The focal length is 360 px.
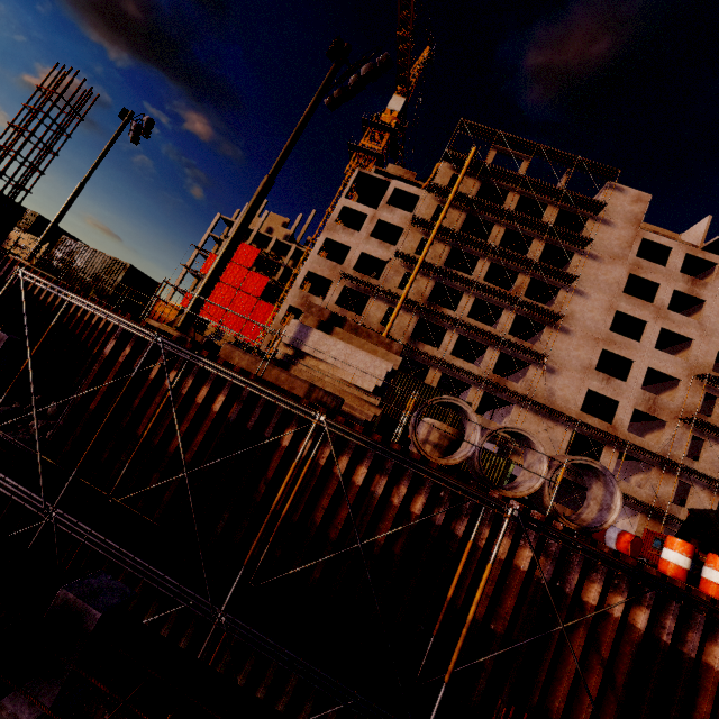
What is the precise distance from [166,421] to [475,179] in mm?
35983

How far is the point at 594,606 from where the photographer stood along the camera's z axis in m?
7.57

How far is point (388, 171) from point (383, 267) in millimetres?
13246

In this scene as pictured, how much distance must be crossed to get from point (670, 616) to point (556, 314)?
1107 inches

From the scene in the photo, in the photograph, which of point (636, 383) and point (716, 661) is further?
point (636, 383)

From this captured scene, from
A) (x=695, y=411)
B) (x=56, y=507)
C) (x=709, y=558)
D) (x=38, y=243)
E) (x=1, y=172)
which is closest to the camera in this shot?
(x=1, y=172)

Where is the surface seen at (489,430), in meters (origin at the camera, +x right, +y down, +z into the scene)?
(3.29, 1.81, 9.10)

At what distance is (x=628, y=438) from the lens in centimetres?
3047

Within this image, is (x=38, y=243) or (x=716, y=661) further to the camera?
(x=38, y=243)

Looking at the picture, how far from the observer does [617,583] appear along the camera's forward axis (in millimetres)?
7703

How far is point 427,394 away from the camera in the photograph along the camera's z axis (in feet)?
89.7

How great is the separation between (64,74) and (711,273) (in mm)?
47818

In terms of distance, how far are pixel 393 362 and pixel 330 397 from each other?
3676 mm

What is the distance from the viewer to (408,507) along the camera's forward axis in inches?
330

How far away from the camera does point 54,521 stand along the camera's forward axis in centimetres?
707

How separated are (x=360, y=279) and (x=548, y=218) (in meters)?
19.7

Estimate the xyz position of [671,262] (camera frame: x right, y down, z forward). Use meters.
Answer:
(29.10, -9.07, 33.56)

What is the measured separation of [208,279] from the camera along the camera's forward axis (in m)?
10.7

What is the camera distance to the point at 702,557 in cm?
968

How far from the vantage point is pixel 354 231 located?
120ft

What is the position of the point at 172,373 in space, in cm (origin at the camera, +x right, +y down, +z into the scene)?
(-486, 36, 934)

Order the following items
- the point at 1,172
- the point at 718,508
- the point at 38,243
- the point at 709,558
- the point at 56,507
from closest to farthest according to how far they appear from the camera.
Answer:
the point at 1,172, the point at 56,507, the point at 709,558, the point at 38,243, the point at 718,508

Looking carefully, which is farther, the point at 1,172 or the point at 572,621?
the point at 572,621
